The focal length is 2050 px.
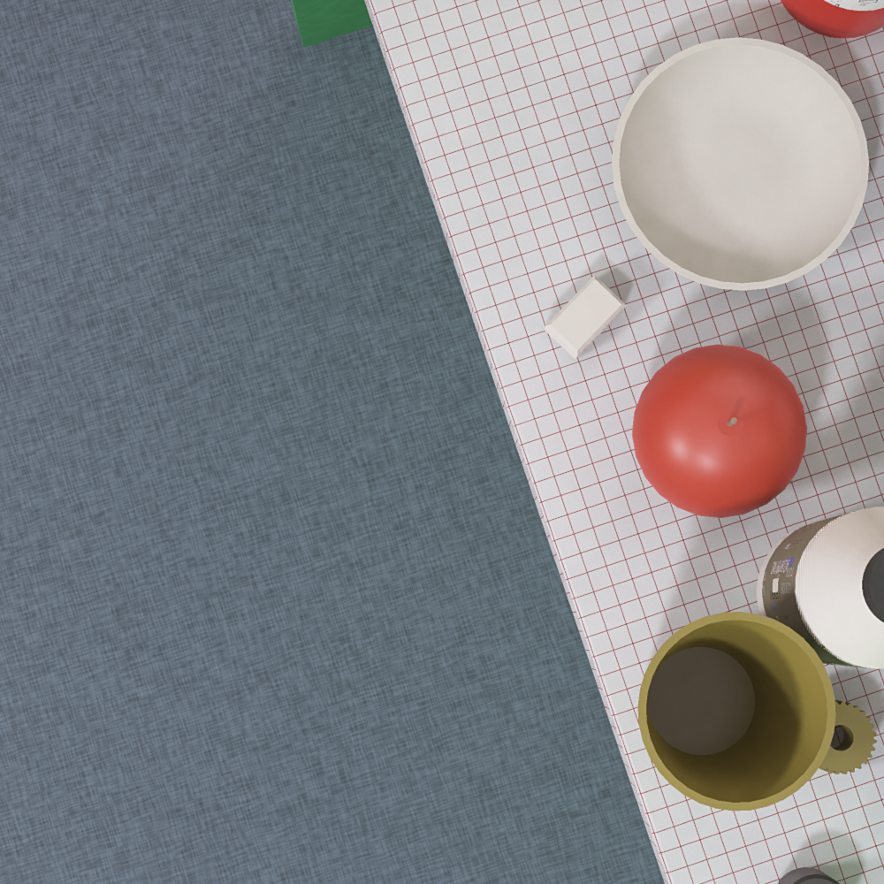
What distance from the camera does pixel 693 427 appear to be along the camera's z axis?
0.80 m

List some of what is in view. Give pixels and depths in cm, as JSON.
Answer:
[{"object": "bowl", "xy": [740, 163], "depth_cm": 86.5}, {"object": "cup", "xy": [736, 711], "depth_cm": 84.5}]

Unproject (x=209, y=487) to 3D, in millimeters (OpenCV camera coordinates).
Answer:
(-197, 39, 1737)

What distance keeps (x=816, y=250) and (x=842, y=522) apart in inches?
5.90

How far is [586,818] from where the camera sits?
1.71 metres

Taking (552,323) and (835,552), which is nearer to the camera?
(835,552)

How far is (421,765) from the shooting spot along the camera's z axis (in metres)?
1.72

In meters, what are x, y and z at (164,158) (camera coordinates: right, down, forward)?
(-0.238, -0.243, 1.762)

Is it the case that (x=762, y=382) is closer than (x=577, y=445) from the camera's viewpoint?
Yes

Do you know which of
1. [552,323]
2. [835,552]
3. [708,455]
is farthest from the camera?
[552,323]

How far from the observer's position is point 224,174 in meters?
1.76

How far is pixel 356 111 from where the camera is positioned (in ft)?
5.79

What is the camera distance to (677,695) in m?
0.84

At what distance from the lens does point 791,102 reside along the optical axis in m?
0.86

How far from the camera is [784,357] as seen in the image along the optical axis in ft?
2.83

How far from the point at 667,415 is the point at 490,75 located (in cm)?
17.5

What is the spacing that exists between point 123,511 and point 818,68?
3.301 feet

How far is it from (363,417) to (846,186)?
0.93 m
